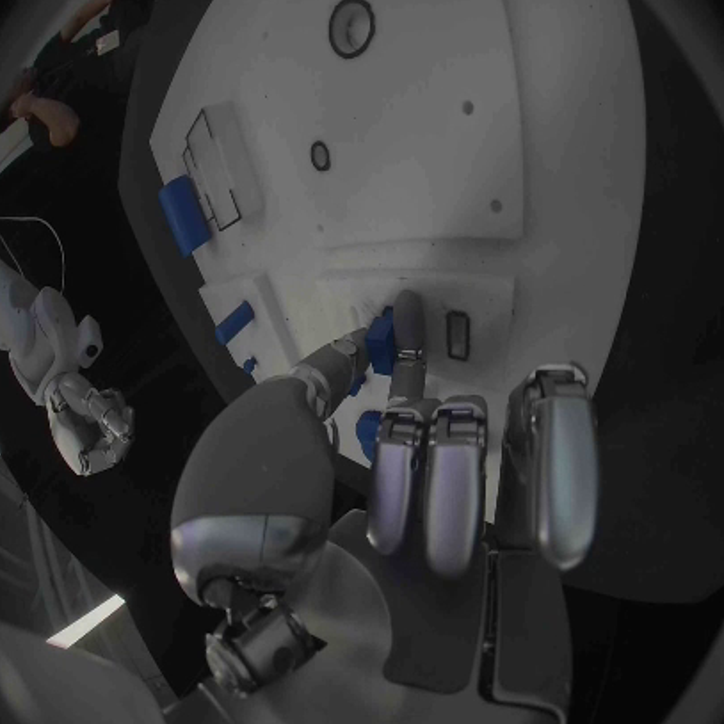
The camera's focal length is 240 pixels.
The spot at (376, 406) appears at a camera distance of 21 cm.
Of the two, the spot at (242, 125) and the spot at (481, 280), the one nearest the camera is the spot at (481, 280).
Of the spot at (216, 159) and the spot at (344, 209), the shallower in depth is the spot at (344, 209).
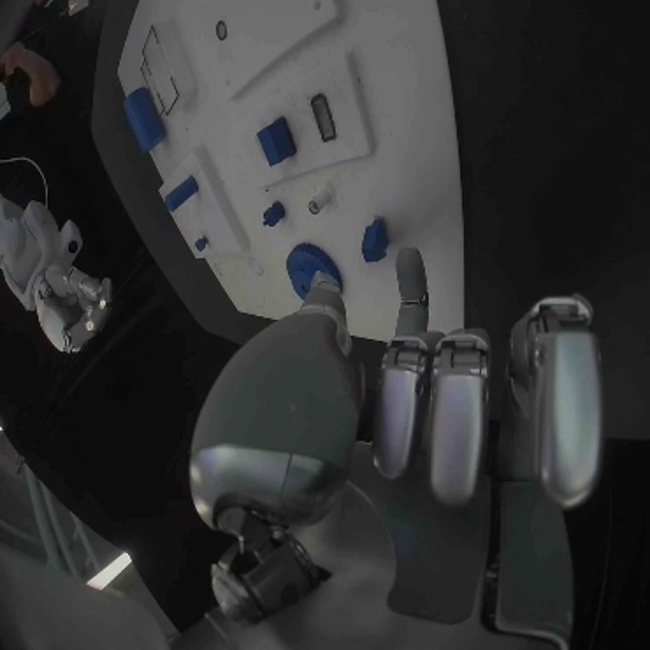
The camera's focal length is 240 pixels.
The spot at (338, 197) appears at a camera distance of 17 cm.
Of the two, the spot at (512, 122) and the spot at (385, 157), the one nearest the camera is the spot at (512, 122).
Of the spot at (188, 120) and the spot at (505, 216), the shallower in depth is the spot at (505, 216).
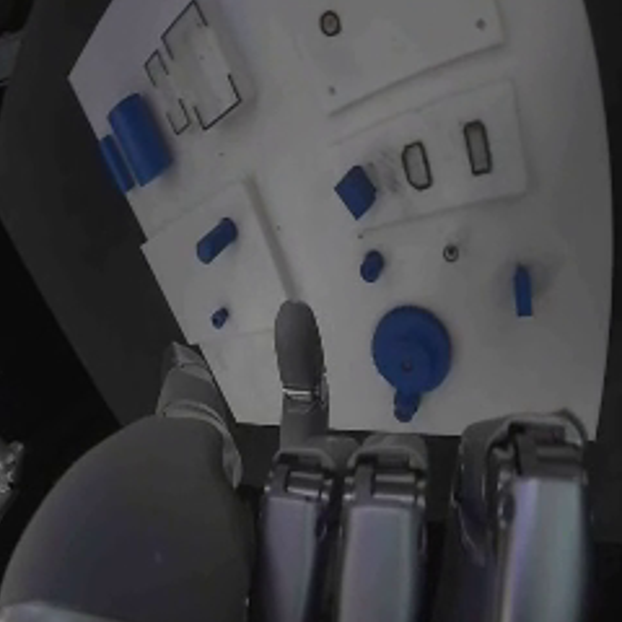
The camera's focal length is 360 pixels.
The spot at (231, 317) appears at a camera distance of 34 cm.
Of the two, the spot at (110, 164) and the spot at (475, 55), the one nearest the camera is the spot at (475, 55).
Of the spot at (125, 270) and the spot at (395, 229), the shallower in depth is the spot at (395, 229).
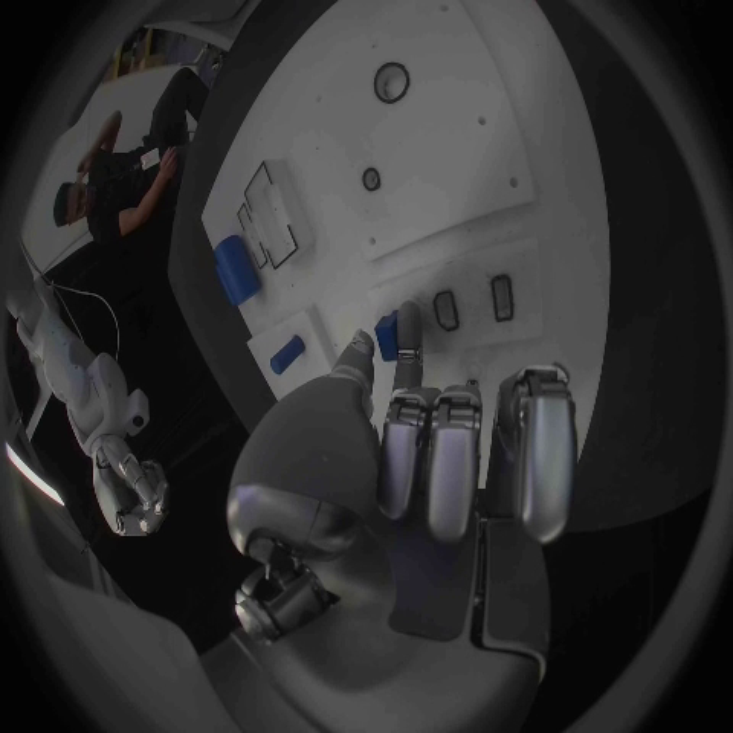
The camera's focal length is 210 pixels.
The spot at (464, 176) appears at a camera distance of 9 cm.
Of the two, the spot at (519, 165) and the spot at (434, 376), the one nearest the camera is the spot at (519, 165).
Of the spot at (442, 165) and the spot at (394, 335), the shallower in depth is the spot at (442, 165).
